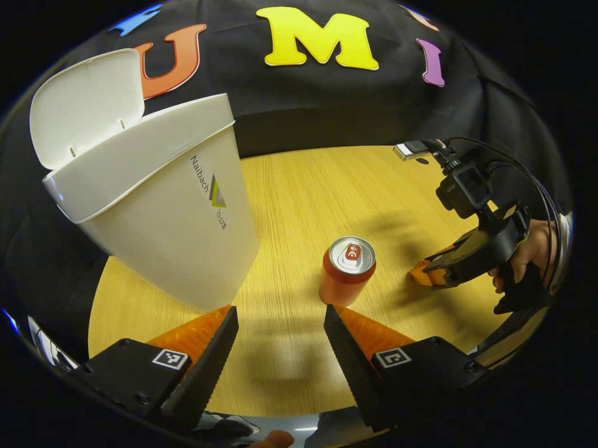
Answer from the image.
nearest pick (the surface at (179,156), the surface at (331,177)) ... surface at (179,156)
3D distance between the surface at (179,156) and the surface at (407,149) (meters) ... 0.240
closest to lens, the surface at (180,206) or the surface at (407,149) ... surface at (180,206)
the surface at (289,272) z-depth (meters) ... 0.308
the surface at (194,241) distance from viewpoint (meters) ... 0.171
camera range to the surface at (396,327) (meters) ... 0.226
